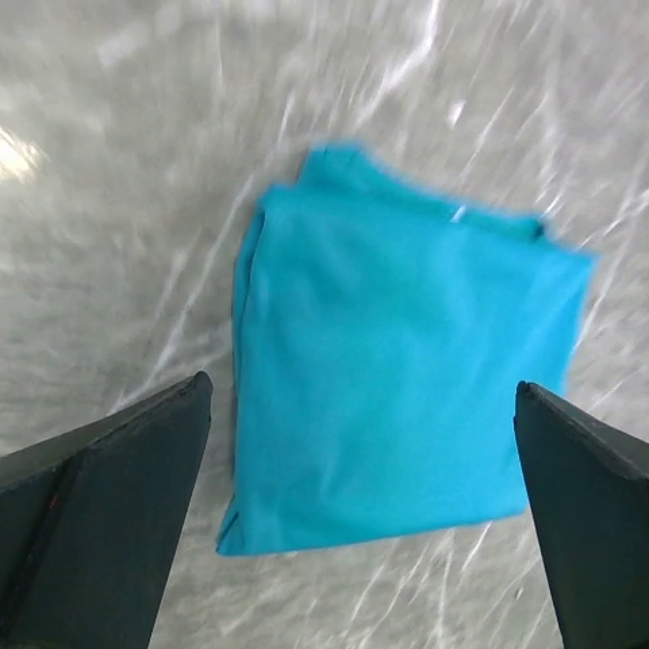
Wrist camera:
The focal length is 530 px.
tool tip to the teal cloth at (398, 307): 5.9 inches.
